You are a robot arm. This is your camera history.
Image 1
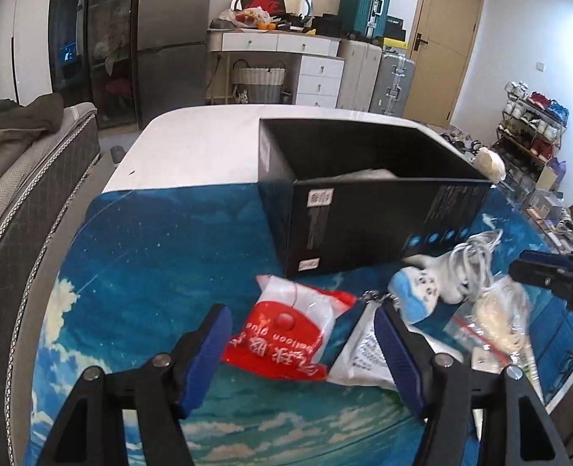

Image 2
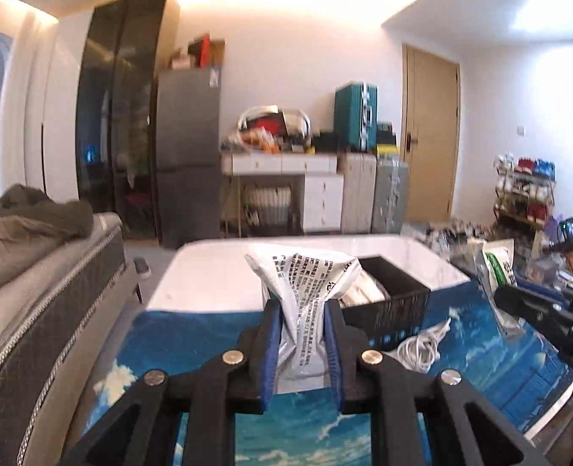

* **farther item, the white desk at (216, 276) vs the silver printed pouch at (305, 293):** The white desk
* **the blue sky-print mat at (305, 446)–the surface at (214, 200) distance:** 185 cm
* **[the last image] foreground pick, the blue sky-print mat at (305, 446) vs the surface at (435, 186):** The blue sky-print mat at (305, 446)
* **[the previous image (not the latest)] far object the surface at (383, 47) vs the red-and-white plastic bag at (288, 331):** The surface at (383, 47)
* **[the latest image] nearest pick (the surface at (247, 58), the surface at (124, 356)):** The surface at (124, 356)
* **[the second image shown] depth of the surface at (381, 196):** 212 cm
